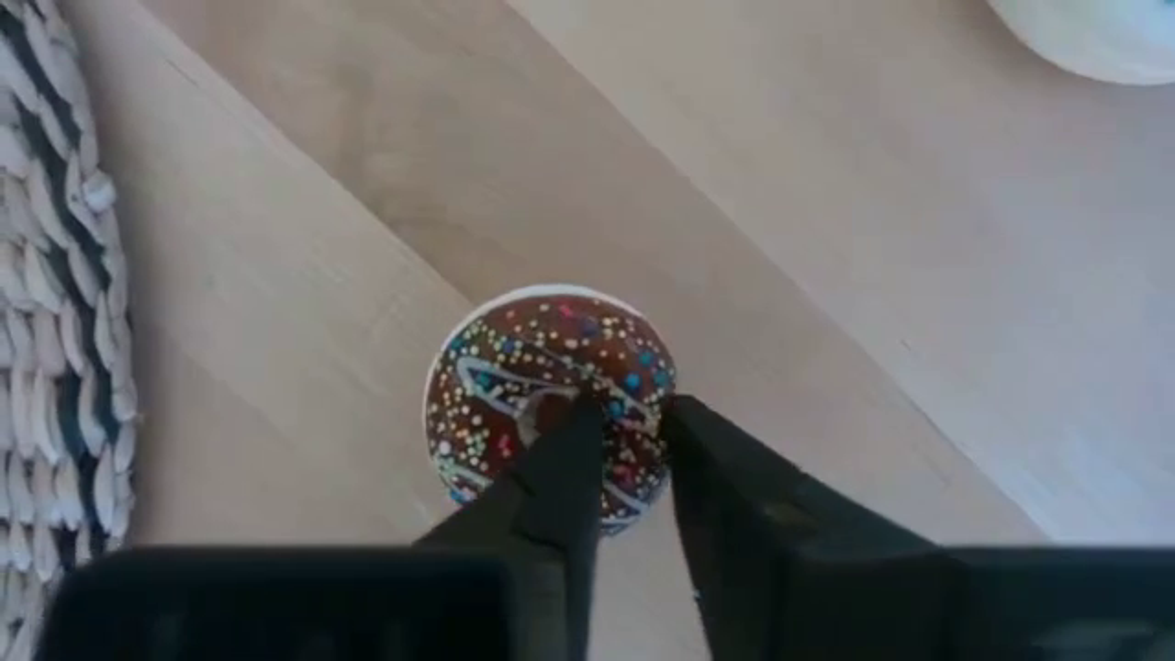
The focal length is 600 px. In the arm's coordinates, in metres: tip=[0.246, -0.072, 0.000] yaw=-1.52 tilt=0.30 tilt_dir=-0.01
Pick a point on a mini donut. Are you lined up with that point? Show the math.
Mini donut: at (553, 340)
Where the gripper would land: (643, 429)
Offset right in the picture ≈ -0.016 m
Offset up in the picture ≈ 0.017 m
Picture right, in the arm's axes = (cos(yaw), sin(yaw)) = (cos(-1.52), sin(-1.52)) = (0.051, -0.999)
Picture up, in the arm's axes = (-sin(yaw), cos(yaw)) = (0.999, 0.051)
Move = offset right × picture right + offset up × picture up = -0.016 × (0.051, -0.999) + 0.017 × (0.999, 0.051) = (0.016, 0.017) m
New position = tip + move = (0.246, -0.072) + (0.016, 0.017) = (0.262, -0.055) m
Length of the move = √(0.016² + 0.017²) = 0.023 m
Lined up (within 0.02 m)? 0.023 ≥ 0.02, so no
